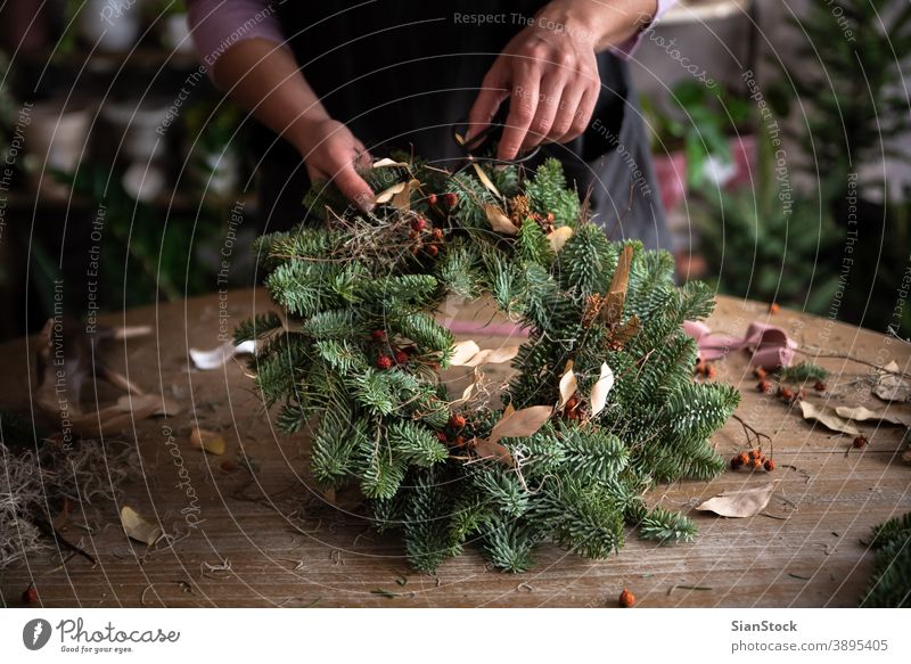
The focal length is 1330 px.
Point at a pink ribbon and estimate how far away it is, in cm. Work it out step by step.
Location: (754, 343)
Endpoints: (683, 330), (794, 350)
Span in the image = sqrt((794 - 683)**2 + (350 - 330)**2) = 113 px
Physical span ~ 10.0 cm
Depth = focal length * physical span / span in the image = 1330 * 10.0 / 113 = 117.7 cm
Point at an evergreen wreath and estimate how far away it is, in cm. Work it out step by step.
Location: (556, 396)
Endpoints: (259, 253), (720, 472)
Span in the image = sqrt((720 - 259)**2 + (472 - 253)**2) = 510 px
Physical span ~ 37.0 cm
Depth = focal length * physical span / span in the image = 1330 * 37.0 / 510 = 96.5 cm
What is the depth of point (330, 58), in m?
1.295
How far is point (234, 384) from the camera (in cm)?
119.1
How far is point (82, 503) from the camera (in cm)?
100.1
